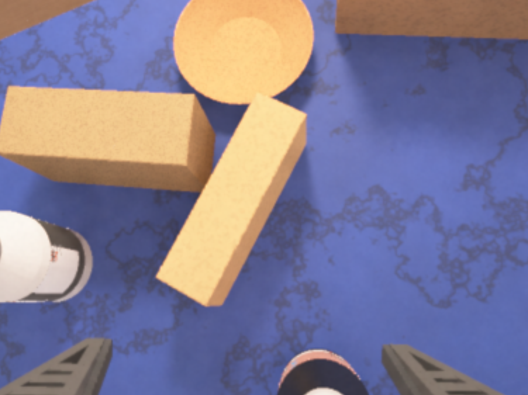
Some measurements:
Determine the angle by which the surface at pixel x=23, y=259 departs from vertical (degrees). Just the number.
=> 31
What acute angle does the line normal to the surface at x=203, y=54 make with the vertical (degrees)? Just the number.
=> 35
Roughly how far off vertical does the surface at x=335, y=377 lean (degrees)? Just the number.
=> 30
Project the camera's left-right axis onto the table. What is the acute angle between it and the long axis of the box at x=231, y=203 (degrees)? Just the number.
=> 62
